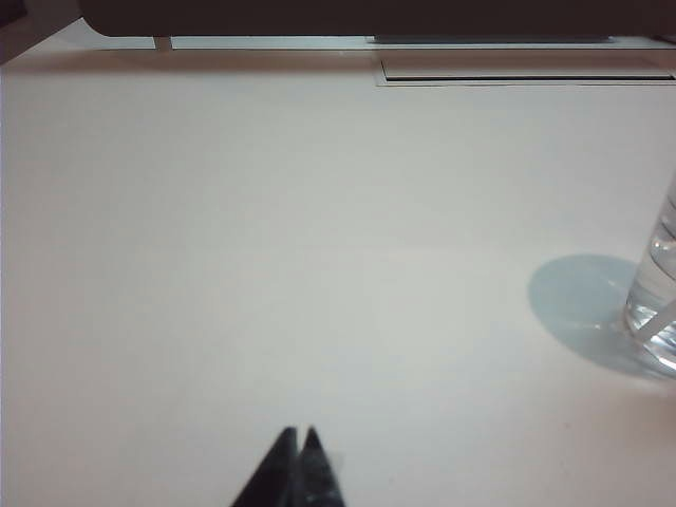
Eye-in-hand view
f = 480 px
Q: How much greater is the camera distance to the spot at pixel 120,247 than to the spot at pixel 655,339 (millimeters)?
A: 84 mm
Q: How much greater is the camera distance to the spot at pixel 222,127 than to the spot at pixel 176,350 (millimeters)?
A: 237 mm
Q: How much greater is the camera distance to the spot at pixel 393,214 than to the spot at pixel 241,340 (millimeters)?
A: 101 mm
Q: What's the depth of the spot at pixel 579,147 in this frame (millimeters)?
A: 468 mm
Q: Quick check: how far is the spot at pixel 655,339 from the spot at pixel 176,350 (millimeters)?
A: 260 mm
